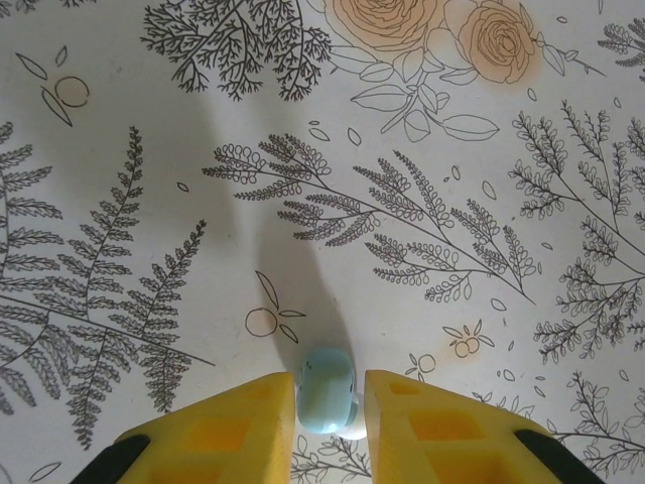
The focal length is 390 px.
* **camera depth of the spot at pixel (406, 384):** 3.2 inches
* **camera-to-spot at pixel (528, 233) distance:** 5.1 inches
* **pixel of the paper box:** Not in the image
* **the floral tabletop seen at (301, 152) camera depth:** 4.3 inches
